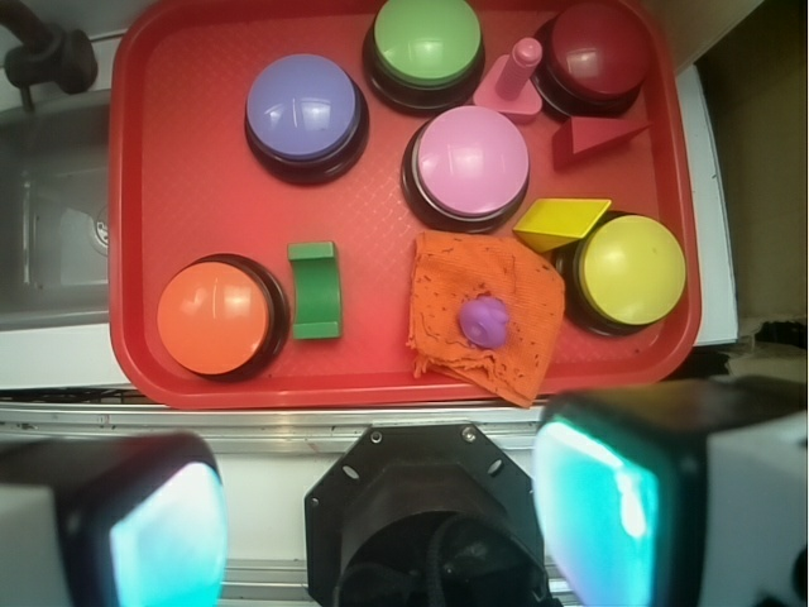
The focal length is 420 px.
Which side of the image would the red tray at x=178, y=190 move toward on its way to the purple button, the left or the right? right
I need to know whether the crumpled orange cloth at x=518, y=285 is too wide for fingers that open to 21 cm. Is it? nope
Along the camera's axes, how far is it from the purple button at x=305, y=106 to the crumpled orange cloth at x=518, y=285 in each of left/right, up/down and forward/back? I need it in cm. 13.6 to the right, 11.3 down and 0.5 forward
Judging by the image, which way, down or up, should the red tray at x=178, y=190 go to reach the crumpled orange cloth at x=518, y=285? down
